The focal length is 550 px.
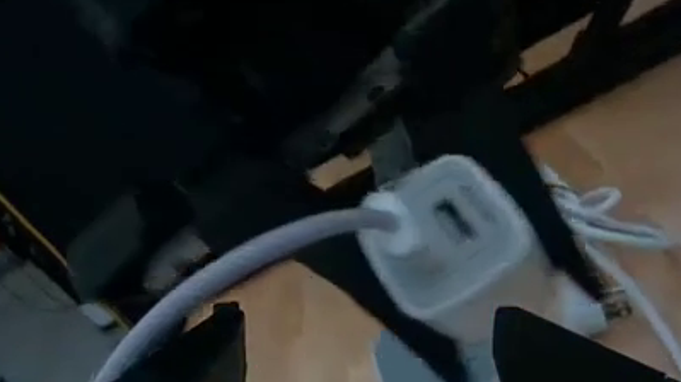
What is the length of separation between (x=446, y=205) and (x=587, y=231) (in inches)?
11.97

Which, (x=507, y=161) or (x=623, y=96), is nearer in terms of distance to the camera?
(x=507, y=161)

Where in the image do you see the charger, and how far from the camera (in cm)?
(451, 246), 13.1 cm

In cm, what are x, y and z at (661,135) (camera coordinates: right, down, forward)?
(27.5, -4.7, 48.9)

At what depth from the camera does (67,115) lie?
4.077 feet

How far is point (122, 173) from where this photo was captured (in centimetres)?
130.7

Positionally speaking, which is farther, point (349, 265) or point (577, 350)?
point (349, 265)

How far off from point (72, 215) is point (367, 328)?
1.099 meters

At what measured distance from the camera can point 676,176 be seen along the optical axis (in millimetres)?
442

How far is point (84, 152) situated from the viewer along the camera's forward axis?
4.197 feet

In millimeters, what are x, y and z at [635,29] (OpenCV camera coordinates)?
(313, -170, 610)

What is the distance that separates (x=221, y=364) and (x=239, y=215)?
7.1 cm

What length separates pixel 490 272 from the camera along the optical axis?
128 millimetres

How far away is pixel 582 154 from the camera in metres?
0.522

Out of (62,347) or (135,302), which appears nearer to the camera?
(135,302)

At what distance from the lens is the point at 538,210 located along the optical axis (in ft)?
0.498

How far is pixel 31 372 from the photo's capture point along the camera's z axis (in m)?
2.904

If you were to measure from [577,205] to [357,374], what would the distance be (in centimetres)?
21.7
